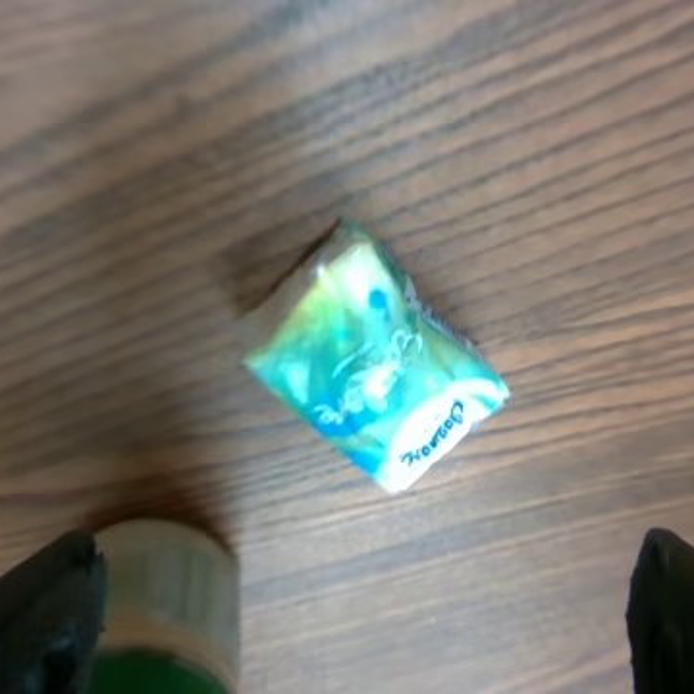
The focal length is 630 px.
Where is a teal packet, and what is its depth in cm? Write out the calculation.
Location: (357, 355)
Edge pixels: (288, 279), (454, 446)
Apparent span = √((454 - 288)² + (446 - 279)²) = 235 px
True span ≈ 7.3 cm
Distance from the camera = focal length · true span / apparent span = 630 · 7.3 / 235 = 19.6 cm
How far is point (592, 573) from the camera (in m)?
0.263
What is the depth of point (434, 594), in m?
0.257
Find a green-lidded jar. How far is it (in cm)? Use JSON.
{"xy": [168, 644], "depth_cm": 17.5}
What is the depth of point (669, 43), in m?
0.187
